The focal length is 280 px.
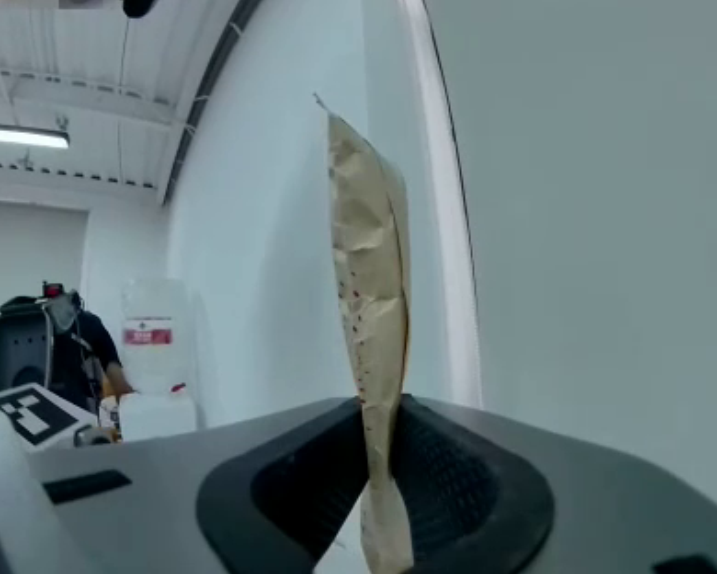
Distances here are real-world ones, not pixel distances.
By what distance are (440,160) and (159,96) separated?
245.4cm

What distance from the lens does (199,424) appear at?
0.99 metres

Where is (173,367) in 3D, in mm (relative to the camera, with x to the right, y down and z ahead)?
(-700, 314, 956)

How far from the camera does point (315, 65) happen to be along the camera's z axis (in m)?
0.41

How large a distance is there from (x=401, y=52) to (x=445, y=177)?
0.803 ft

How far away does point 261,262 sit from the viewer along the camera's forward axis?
0.52m

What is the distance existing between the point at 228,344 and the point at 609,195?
0.80 m

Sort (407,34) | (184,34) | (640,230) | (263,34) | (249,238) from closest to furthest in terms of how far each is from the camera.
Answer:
(640,230), (407,34), (249,238), (263,34), (184,34)

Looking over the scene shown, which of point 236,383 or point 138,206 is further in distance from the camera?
point 138,206

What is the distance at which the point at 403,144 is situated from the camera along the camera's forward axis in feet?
1.11

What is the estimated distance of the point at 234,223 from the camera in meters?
0.68

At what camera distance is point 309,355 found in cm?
37.9

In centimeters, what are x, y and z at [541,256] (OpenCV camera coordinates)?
(22.0, -3.3, 29.1)

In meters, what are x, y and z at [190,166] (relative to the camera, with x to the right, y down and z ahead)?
(-1.248, -0.847, 1.764)

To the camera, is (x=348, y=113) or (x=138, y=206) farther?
(x=138, y=206)

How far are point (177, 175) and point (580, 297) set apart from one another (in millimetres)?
3456

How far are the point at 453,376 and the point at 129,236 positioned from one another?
3948mm

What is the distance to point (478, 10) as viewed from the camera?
0.33 m

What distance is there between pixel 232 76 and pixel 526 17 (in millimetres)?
1286

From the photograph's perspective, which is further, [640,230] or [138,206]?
[138,206]

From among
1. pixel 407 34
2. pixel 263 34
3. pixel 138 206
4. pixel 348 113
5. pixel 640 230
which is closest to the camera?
pixel 640 230

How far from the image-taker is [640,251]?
0.678 feet

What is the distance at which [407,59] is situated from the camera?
383 mm
